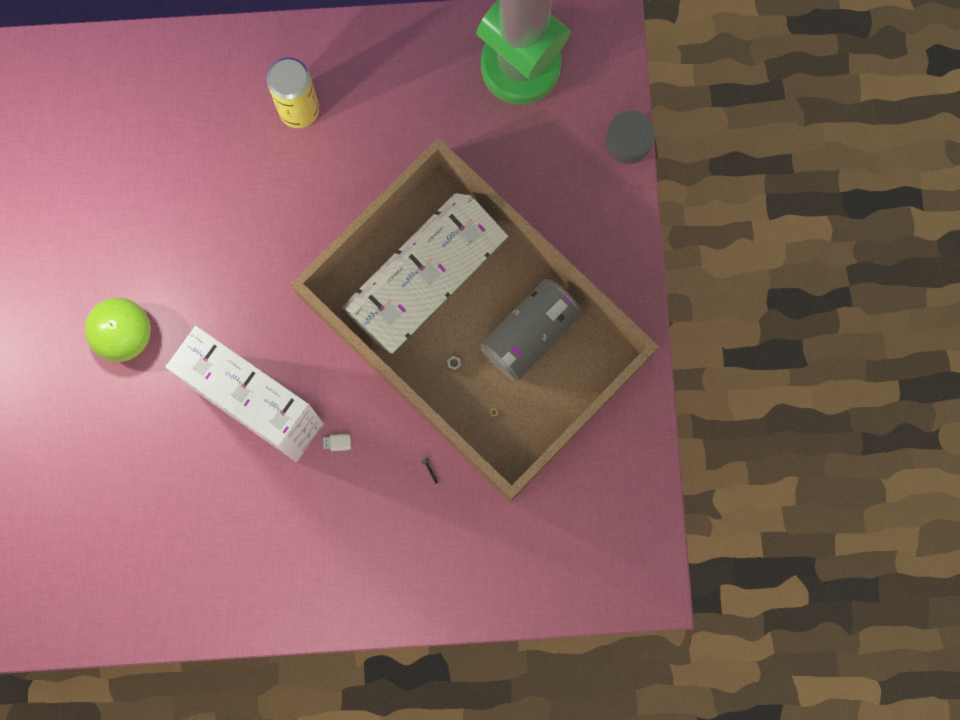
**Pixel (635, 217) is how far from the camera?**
2.21 m

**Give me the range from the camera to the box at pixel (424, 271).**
2.11 m

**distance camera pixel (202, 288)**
2.19 m

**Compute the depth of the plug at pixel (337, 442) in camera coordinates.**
2.16 m

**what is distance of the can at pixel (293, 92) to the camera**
2.09 m

